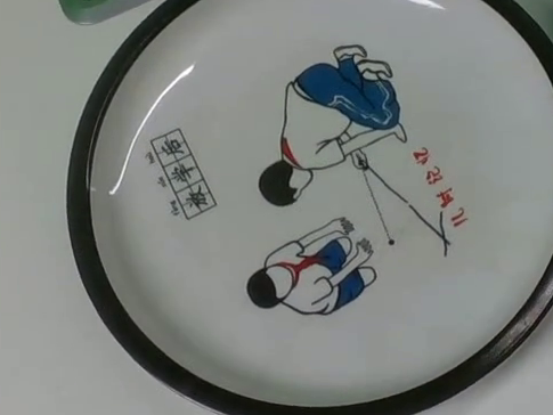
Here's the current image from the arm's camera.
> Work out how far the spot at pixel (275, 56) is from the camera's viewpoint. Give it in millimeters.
402 millimeters
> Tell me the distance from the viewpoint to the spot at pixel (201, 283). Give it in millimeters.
376 millimeters
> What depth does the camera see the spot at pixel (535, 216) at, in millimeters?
354 millimeters
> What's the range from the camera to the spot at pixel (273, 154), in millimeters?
389 millimeters
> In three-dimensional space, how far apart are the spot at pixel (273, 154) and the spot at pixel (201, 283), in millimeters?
56 millimeters
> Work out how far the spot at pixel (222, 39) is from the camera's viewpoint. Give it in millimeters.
405 millimeters
